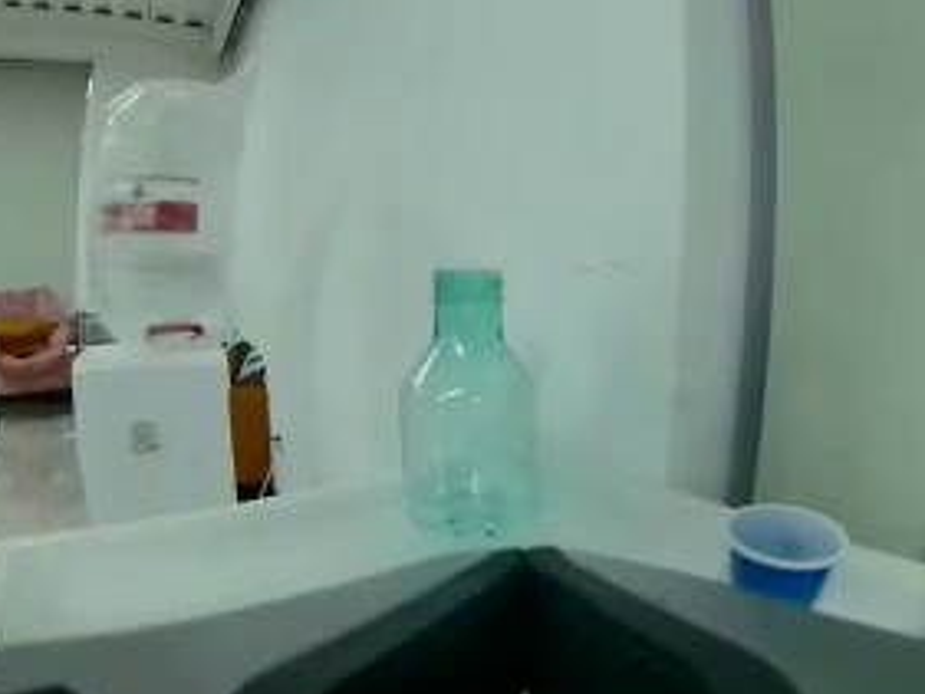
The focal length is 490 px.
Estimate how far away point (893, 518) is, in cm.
35.3
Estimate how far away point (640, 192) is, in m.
0.438
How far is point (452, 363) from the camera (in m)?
0.421
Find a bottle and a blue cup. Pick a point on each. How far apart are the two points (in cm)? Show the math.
Bottle: pixel (465, 412), depth ≈ 41.0 cm
Blue cup: pixel (781, 550), depth ≈ 25.4 cm
Gap across the image ≈ 20.7 cm
Depth gap = 41.0 − 25.4 = 15.6 cm
Distance = √(gap across the image² + depth gap²) = √(20.7² + 15.6²) = 25.9 cm
